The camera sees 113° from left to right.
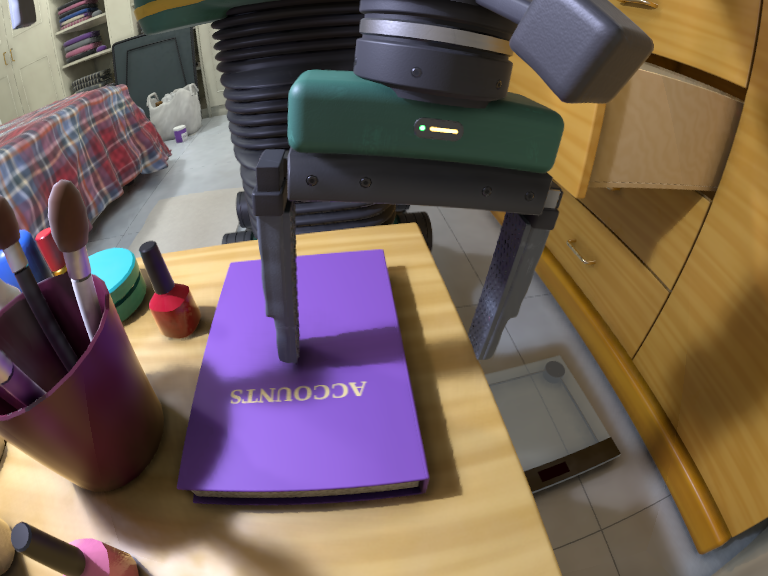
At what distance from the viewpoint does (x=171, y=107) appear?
207.7cm

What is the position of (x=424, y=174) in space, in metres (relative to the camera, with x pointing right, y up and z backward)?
(0.016, 0.044, -0.147)

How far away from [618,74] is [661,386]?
0.769 m

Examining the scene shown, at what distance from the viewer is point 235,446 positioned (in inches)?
7.25

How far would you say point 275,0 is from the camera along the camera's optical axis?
44.3 cm

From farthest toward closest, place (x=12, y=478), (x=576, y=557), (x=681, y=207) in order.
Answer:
(x=681, y=207), (x=576, y=557), (x=12, y=478)

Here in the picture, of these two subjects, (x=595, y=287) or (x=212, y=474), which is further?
(x=595, y=287)

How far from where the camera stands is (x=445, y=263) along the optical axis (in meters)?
1.102

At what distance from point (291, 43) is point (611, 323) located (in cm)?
84.1

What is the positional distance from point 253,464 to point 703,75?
1304 millimetres

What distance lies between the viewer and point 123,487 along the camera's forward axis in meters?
0.177

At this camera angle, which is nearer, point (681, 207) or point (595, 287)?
point (681, 207)

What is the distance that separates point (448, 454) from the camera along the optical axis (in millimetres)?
205

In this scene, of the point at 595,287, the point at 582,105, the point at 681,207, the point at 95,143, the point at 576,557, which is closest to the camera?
the point at 582,105

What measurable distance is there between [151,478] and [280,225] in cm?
17.2

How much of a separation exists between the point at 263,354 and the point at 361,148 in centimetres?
15.0

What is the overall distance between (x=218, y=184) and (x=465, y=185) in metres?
1.672

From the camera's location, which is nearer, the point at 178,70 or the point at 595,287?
the point at 595,287

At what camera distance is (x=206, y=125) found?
7.939 ft

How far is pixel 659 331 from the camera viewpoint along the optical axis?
61.5 centimetres

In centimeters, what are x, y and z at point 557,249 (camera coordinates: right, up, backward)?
(46.7, 10.4, -97.1)

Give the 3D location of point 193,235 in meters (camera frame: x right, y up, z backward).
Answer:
(-0.668, 0.184, -1.242)

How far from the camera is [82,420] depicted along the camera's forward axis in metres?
0.138
